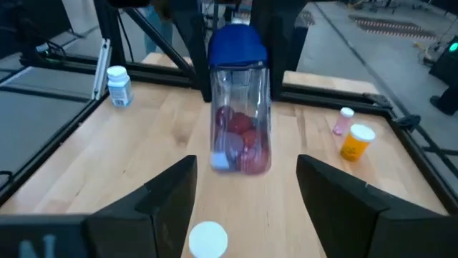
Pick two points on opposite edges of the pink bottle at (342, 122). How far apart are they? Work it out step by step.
Actual span ~ 6.7 cm
Endpoints: (337, 135), (348, 108)
Span in the image = sqrt((348 - 337)**2 + (135 - 108)**2) = 29 px
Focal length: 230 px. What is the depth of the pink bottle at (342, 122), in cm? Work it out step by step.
Distance = focal length * actual span / span in the image = 230 * 6.7 / 29 = 53.1 cm
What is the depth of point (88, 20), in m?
3.220
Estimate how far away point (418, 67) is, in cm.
307.1
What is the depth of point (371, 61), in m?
3.055
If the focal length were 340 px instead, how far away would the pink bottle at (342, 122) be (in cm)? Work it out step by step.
Distance = focal length * actual span / span in the image = 340 * 6.7 / 29 = 78.6 cm
